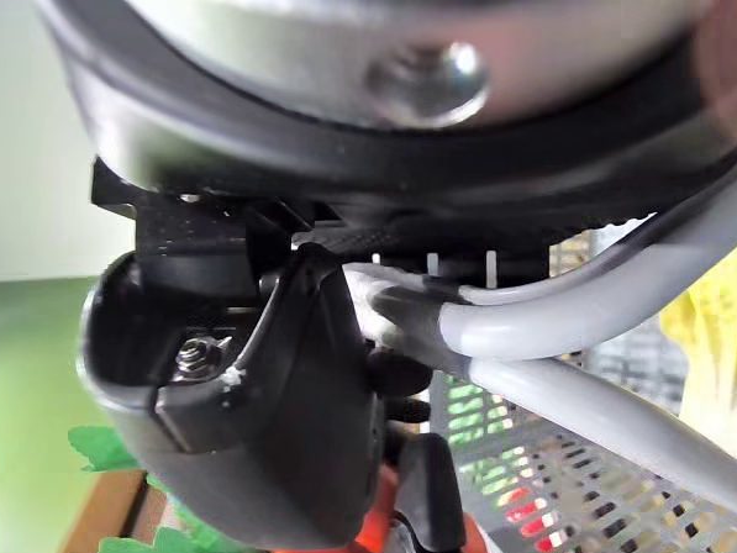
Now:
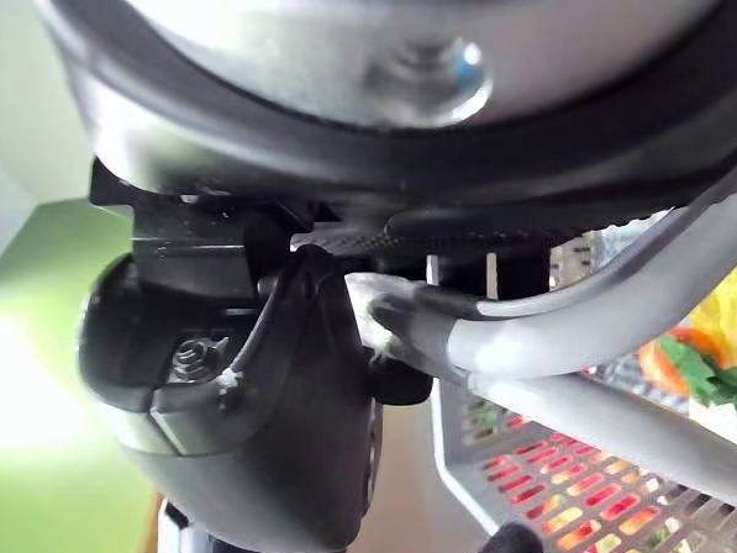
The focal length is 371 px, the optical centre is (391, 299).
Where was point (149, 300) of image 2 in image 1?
on the gripper
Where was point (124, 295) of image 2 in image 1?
on the gripper
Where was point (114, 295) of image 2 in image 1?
on the gripper
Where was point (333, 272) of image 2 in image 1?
on the gripper
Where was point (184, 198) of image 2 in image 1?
on the gripper
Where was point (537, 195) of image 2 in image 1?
on the gripper
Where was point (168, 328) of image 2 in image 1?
on the gripper
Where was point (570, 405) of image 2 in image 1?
moved
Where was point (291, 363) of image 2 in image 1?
on the gripper
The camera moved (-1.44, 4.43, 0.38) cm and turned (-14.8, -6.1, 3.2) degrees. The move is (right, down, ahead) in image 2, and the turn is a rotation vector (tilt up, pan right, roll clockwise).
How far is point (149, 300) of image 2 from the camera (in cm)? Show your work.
In image 1: it moves with the camera, so can't triangulate
Depth ≈ 6.2 cm
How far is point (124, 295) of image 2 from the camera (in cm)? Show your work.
In image 1: it moves with the camera, so can't triangulate
Depth ≈ 6.1 cm
